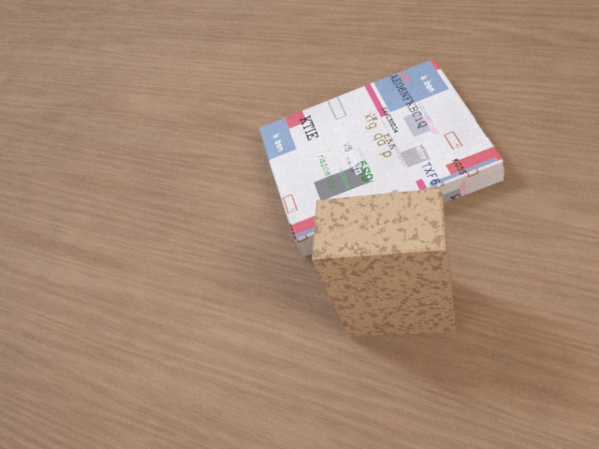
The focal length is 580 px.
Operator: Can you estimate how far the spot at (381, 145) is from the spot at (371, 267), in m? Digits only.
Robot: 0.096
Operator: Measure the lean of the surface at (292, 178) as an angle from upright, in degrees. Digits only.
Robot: 90
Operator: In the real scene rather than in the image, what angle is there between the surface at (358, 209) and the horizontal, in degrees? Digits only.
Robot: 0
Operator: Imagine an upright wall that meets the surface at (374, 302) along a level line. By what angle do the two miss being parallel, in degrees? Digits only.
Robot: 0
